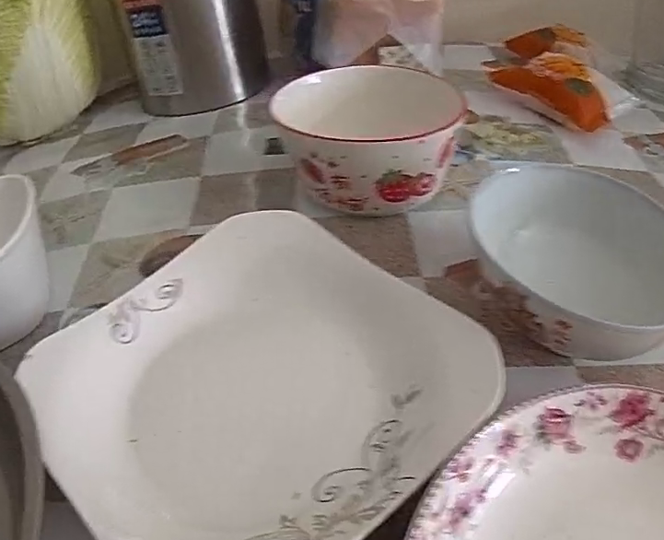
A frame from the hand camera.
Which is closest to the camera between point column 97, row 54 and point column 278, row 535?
point column 278, row 535
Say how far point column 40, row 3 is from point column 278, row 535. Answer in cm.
45.3 centimetres
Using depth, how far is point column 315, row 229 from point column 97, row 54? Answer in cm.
35.1 centimetres
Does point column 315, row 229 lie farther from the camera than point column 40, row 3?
nope
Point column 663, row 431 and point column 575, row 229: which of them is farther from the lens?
point column 575, row 229
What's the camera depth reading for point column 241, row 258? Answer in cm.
28.1 centimetres
